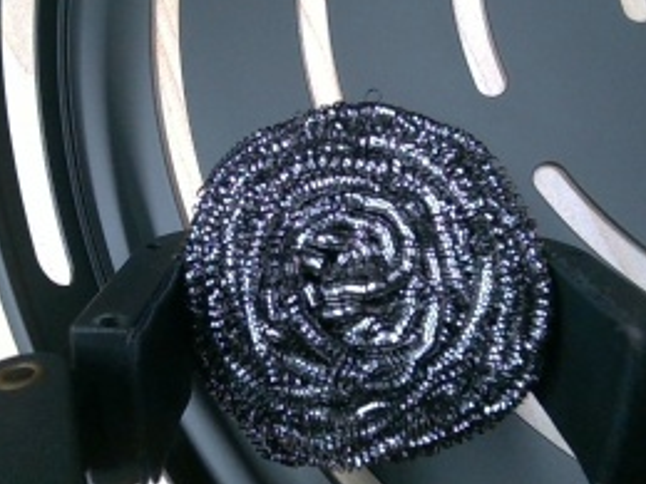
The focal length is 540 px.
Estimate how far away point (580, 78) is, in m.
0.129
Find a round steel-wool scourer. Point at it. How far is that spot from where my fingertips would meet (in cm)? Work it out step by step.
Where the fingertips would meet: pixel (344, 269), depth ≈ 11.2 cm
Round steel-wool scourer: pixel (371, 284), depth ≈ 7.4 cm
Forward = object depth - fingertip depth = 7.4 - 11.2 = -3.8 cm
Right of the fingertips ≈ 0.1 cm
Down from the fingertips ≈ -0.1 cm
Straight-line distance = √(forward² + right² + down²) = √((-3.8)² + 0.1² + (-0.1)²) = 3.8 cm
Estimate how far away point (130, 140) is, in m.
0.141
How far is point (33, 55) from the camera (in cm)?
14.8
